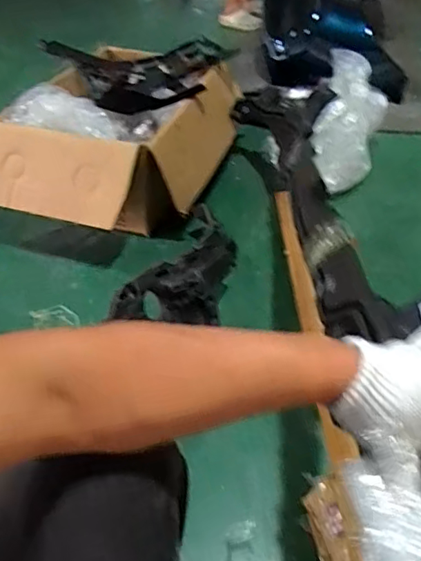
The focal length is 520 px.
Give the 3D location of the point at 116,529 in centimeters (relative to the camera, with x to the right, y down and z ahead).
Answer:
(-7.3, 19.3, 40.6)

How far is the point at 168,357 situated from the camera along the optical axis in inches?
16.07

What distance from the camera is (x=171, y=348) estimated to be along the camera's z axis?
0.413 m

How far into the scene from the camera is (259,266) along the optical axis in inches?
55.85

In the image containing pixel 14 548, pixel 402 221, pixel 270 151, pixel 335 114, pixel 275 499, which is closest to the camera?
pixel 14 548

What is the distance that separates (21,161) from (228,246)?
613 millimetres

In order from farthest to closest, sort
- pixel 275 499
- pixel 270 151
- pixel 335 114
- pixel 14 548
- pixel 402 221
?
1. pixel 270 151
2. pixel 335 114
3. pixel 402 221
4. pixel 275 499
5. pixel 14 548

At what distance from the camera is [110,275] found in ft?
4.475

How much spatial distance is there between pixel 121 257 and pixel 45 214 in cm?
22.8

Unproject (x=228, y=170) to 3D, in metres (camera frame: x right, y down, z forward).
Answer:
(0.056, -0.356, 1.651)

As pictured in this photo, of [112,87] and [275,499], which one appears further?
[112,87]

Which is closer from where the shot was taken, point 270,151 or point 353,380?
point 353,380

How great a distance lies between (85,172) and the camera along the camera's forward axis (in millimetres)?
1289

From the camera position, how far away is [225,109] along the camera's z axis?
173.1cm

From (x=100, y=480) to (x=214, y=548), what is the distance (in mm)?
520

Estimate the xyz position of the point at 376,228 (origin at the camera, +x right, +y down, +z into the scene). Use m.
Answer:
(0.454, -0.143, 1.431)

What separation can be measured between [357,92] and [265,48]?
2.610ft

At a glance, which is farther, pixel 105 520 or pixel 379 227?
pixel 379 227

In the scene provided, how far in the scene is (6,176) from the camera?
138.2 centimetres

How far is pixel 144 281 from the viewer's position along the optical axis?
1.038 meters

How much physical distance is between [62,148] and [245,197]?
22.37 inches

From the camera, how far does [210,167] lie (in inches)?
59.95

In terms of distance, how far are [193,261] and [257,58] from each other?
1447mm
